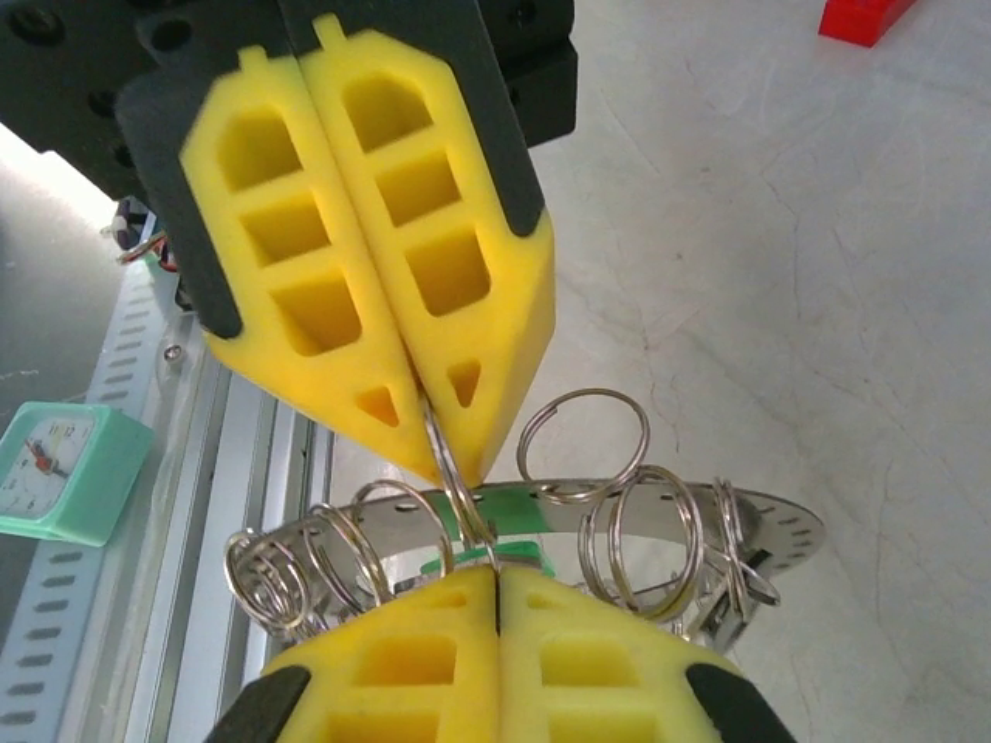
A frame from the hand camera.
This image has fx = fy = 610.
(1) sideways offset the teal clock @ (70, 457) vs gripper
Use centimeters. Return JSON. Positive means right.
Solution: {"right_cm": -19.6}
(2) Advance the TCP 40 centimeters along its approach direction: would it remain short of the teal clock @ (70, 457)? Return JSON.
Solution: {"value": false}
